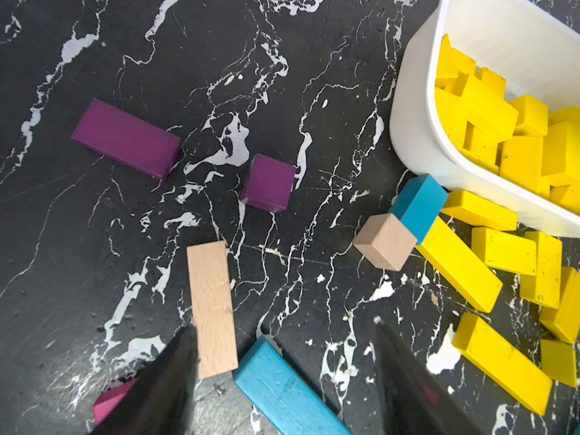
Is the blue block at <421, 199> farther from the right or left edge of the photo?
left

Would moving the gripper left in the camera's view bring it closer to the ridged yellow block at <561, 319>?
no

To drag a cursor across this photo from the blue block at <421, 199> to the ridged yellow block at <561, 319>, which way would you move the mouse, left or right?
right

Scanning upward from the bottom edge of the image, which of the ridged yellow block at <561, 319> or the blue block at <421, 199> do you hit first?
the ridged yellow block

